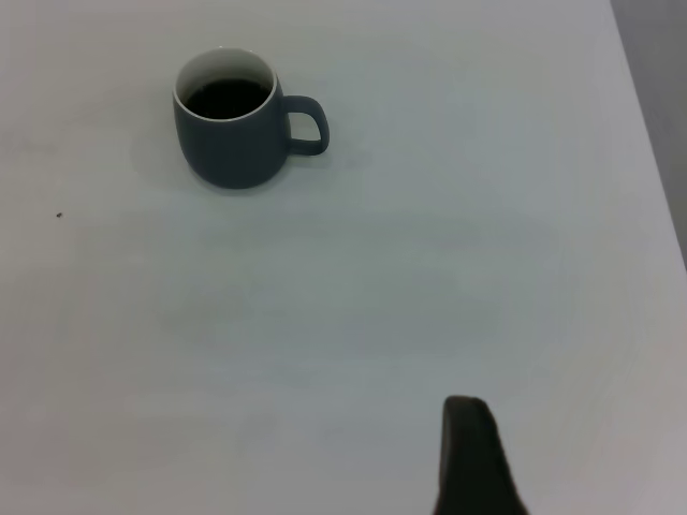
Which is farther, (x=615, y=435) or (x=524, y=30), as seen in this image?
(x=524, y=30)

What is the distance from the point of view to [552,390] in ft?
1.604

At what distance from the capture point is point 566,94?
64.1 centimetres

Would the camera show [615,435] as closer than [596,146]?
Yes

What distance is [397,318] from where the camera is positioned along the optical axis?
1.690 feet

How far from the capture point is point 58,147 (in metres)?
0.590

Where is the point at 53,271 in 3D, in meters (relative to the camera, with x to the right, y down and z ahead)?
(-0.228, 0.007, 0.527)

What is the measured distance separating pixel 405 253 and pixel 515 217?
0.105 m

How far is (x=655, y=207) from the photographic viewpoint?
57.6 centimetres

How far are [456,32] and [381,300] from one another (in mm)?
324

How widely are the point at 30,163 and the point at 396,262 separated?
333 mm

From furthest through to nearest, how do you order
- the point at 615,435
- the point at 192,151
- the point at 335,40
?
the point at 335,40, the point at 192,151, the point at 615,435

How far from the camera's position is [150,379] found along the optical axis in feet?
1.589

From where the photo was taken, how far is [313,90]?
0.635 m

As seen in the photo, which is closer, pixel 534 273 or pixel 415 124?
pixel 534 273

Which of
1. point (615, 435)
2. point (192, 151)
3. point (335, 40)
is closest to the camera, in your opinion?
point (615, 435)

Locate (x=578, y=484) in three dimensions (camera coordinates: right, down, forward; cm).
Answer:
(16.6, 15.3, 45.5)

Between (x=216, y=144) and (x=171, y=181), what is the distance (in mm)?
74

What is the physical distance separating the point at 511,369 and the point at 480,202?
0.510 ft

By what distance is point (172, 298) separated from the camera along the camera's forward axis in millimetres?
518

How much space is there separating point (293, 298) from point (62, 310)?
17.8 cm

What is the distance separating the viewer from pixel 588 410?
18.98 inches

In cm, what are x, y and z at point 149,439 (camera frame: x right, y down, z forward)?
(-13.2, 12.4, 46.2)
